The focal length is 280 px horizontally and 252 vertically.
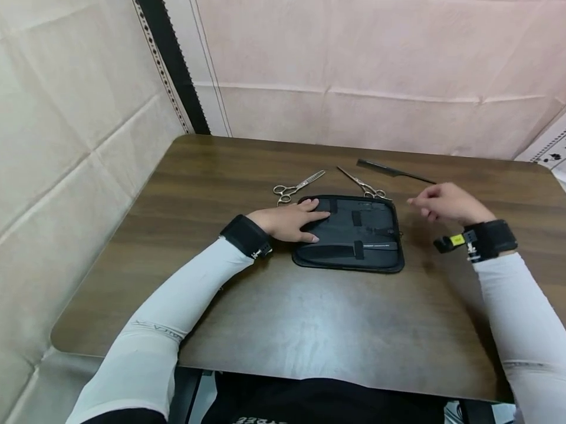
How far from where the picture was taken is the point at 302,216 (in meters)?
0.523

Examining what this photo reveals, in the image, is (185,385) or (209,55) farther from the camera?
(209,55)

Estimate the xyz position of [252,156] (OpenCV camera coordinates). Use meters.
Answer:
(-0.082, -0.164, 0.749)

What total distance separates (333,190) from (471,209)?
0.936 feet

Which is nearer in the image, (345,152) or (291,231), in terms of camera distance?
(291,231)

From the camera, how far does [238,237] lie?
17.62 inches

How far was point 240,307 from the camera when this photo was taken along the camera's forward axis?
0.479 metres

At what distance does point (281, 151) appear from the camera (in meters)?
0.767

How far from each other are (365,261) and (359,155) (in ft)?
1.169

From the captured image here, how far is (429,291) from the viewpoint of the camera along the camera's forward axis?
491 millimetres

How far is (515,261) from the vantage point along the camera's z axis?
392mm

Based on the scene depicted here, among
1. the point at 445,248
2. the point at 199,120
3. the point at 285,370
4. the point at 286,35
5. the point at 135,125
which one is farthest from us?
the point at 199,120

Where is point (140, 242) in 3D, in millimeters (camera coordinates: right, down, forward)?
(-275, 65, 556)

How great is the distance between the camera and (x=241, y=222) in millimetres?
466

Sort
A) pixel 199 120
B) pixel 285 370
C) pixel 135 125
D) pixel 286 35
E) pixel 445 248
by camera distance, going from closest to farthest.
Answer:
pixel 285 370, pixel 445 248, pixel 286 35, pixel 135 125, pixel 199 120

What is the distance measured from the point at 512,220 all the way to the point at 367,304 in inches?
15.99

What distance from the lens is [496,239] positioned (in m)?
0.394

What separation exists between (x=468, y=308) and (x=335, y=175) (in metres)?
0.406

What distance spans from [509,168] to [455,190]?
40.2 cm

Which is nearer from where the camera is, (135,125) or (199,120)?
(135,125)

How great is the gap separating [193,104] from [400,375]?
0.747m

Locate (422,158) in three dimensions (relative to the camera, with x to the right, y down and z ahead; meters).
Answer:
(0.379, -0.162, 0.740)

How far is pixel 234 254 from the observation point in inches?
17.46
